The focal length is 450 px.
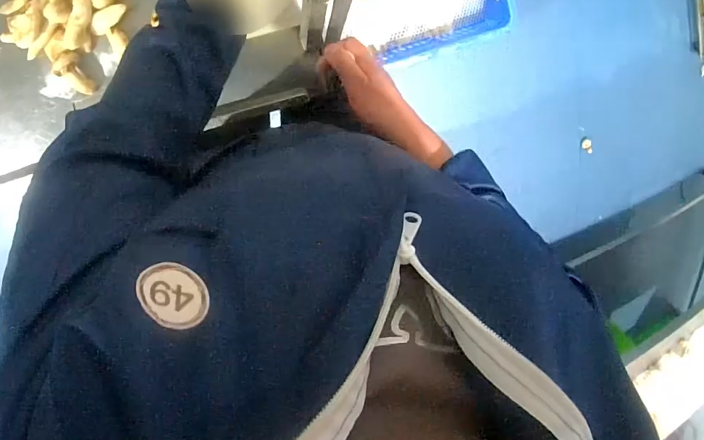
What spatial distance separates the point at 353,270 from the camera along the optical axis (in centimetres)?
19.6

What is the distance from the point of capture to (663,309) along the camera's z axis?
199.2 centimetres

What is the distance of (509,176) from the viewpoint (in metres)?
1.693

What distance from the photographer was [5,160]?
0.519 metres

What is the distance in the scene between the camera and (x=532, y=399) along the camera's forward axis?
15.6cm

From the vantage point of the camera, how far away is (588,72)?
4.729ft

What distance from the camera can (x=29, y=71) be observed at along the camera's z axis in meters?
0.487

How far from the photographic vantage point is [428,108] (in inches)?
58.88

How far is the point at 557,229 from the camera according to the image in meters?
1.764
